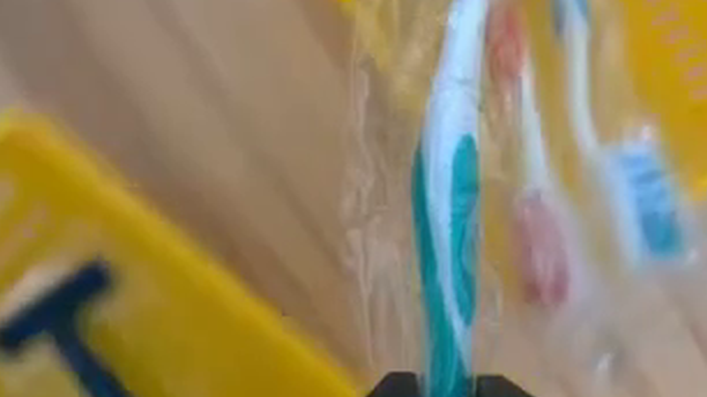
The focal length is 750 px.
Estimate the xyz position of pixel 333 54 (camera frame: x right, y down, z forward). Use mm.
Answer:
(-6, -46, 248)

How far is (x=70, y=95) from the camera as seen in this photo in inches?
9.34

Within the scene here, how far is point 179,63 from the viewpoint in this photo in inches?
9.54

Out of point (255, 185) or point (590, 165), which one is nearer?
point (590, 165)

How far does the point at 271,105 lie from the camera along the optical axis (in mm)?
245

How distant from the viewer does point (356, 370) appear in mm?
239

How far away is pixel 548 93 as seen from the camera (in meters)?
0.204

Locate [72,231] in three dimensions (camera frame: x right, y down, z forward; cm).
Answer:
(-8.2, 1.0, 22.5)

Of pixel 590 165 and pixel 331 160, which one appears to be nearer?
pixel 590 165

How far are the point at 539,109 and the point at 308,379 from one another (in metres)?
0.105

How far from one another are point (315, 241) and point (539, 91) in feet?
0.278

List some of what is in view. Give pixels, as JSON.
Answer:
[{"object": "white-and-teal toothbrush", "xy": [440, 245]}]

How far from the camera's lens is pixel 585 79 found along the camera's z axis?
20.5cm

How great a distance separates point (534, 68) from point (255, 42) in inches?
3.56

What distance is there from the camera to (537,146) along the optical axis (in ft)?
0.648

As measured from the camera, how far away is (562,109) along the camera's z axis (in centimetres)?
20.1

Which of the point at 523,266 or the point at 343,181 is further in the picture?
the point at 343,181

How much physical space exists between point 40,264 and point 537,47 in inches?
6.15
